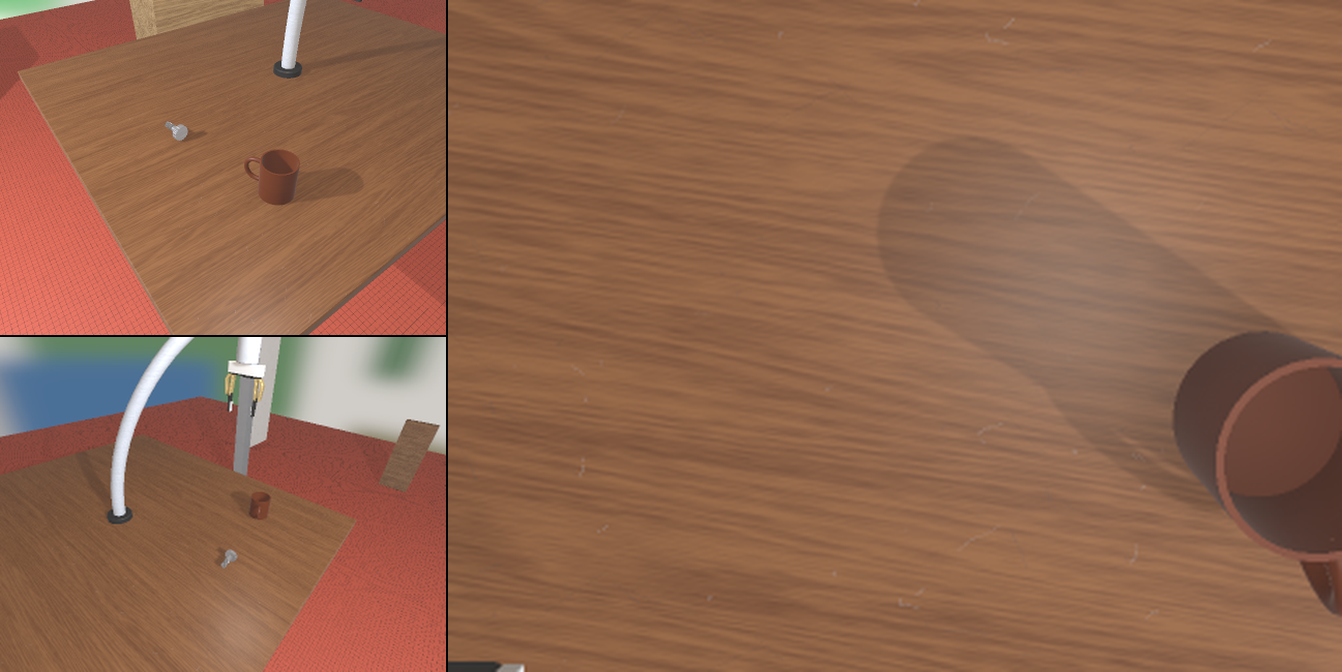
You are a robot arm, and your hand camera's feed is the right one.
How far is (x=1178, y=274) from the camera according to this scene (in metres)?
0.46

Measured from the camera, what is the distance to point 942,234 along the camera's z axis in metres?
0.47

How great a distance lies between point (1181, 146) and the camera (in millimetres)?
455

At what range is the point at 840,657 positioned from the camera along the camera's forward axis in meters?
0.49

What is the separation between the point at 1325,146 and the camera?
1.481ft

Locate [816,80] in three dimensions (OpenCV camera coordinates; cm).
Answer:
(-3.3, -10.8, 46.2)

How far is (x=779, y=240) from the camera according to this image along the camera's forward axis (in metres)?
0.47

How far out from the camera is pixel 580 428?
0.49 m

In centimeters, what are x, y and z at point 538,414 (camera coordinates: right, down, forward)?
(-15.9, 3.5, 48.8)

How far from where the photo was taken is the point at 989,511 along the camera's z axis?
0.48 metres

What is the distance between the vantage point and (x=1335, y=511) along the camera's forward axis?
1.392 ft

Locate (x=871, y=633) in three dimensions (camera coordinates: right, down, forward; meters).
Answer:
(-0.011, 0.136, 0.490)
